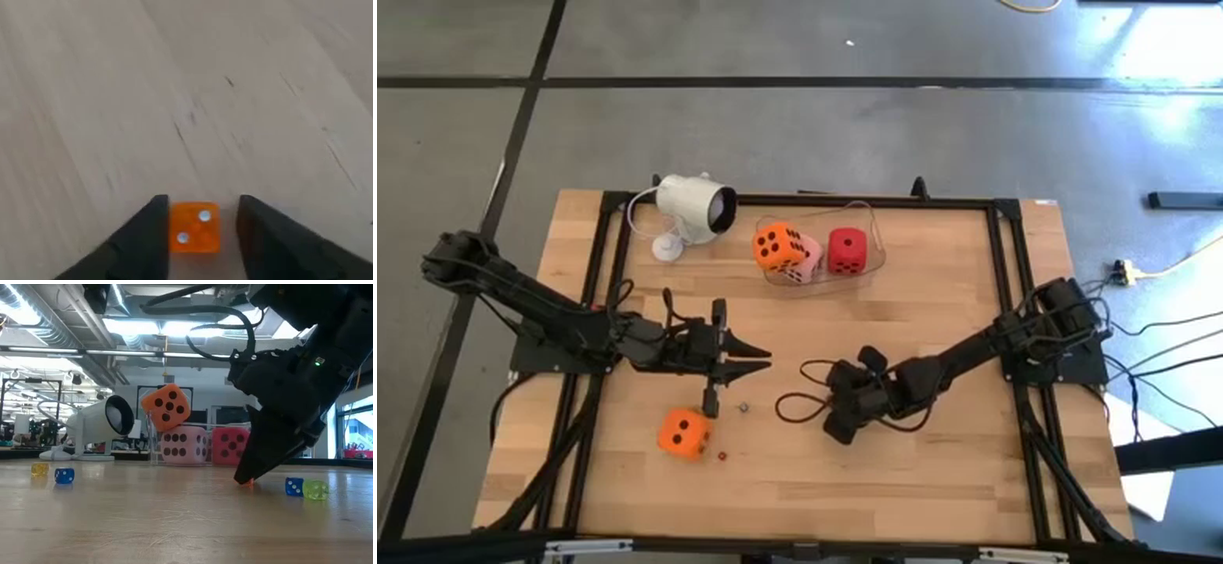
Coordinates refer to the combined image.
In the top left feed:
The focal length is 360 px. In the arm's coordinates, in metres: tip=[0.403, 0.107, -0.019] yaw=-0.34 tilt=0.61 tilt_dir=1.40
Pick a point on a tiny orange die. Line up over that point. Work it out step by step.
Tiny orange die: pixel (194, 228)
Where the gripper would land: (208, 211)
Gap right in the picture ≈ -0.005 m
Gap up in the picture ≈ -0.005 m
Picture right, in the arm's axes = (cos(yaw), sin(yaw)) = (cos(-0.34), sin(-0.34)) = (0.943, -0.333)
Picture up, in the arm's axes = (-sin(yaw), cos(yaw)) = (0.333, 0.943)
Move = gap right * picture right + gap up * picture up = -0.005 * (0.943, -0.333) + (-0.005) * (0.333, 0.943) = (-0.006, -0.003) m
Target = tip + move = (0.403, 0.107) + (-0.006, -0.003) = (0.397, 0.104) m
Length of the move = sqrt((-0.006)^2 + (-0.003)^2) = 0.007 m
Lined up already (within 0.02 m)? 0.007 < 0.02, so yes
